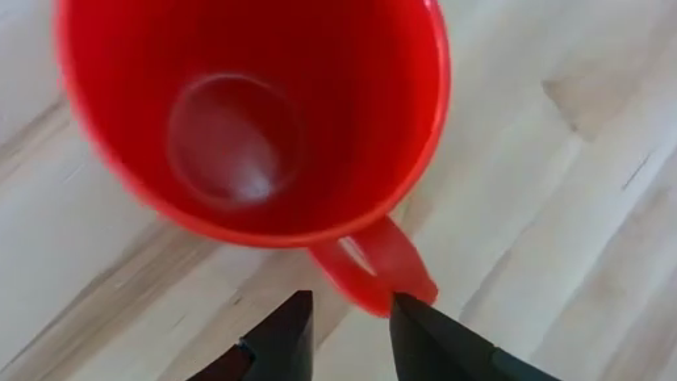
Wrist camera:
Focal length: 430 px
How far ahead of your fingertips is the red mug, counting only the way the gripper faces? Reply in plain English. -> About 7.9cm along the axis.
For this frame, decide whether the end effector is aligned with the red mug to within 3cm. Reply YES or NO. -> NO.
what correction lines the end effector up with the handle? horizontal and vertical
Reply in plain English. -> The move is 0.9cm to the right and 1.3cm up.
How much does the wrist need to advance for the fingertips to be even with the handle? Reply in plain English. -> Approximately 1.5cm.
